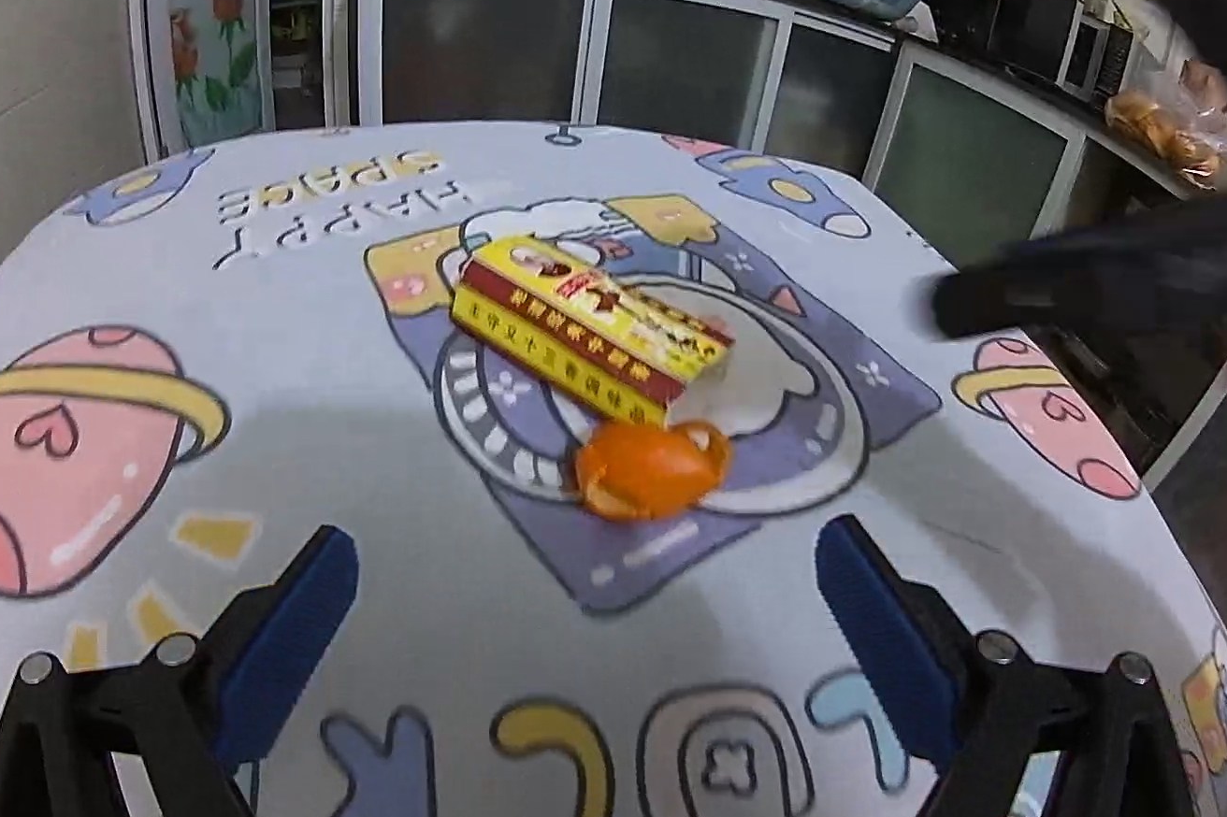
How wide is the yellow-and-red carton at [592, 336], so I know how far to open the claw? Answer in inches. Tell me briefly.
The real width of the yellow-and-red carton at [592, 336] is roughly 2.1 in.
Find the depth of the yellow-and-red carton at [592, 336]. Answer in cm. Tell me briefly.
Relative to the camera, the yellow-and-red carton at [592, 336] sits at a depth of 23.3 cm.
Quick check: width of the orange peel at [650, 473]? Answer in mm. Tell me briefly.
The real width of the orange peel at [650, 473] is roughly 35 mm.
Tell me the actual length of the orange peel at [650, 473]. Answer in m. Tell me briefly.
Lengthwise, the orange peel at [650, 473] comes in at around 0.055 m.
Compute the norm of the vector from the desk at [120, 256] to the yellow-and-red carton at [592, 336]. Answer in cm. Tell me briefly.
The Euclidean distance from the desk at [120, 256] to the yellow-and-red carton at [592, 336] measures 31.7 cm.
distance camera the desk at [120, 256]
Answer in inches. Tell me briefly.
The z-distance from the camera to the desk at [120, 256] is 11.0 in.
